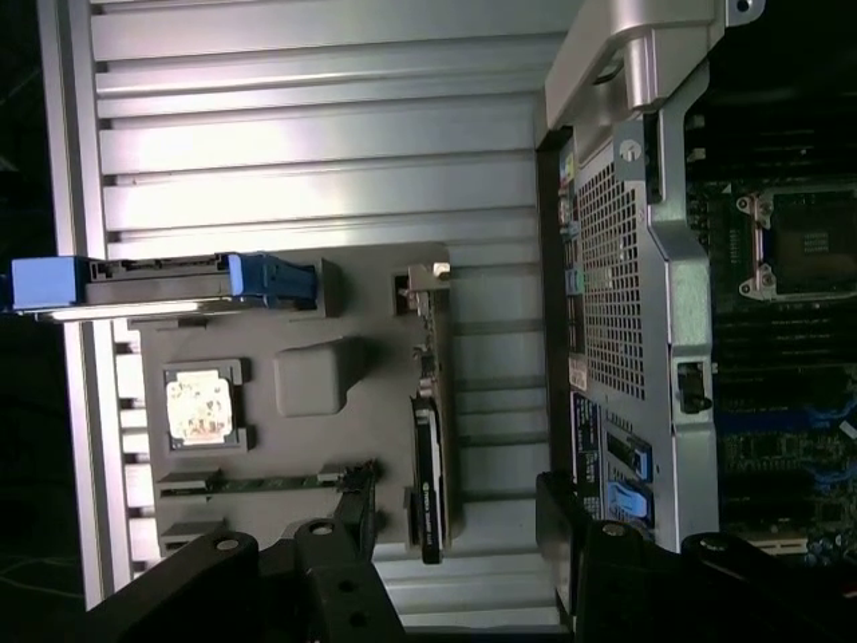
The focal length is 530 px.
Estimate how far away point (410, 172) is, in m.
0.367
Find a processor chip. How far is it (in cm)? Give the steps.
Position in the image: (197, 394)
Edges: (197, 372), (201, 444)
Size in the image = sqrt((201 - 197)^2 + (444 - 372)^2) = 72 px
Actual size ≈ 4.9 cm
Depth = focal length * actual size / size in the image = 530 * 4.9 / 72 = 36.1 cm
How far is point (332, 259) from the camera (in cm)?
36.7
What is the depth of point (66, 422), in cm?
121.0
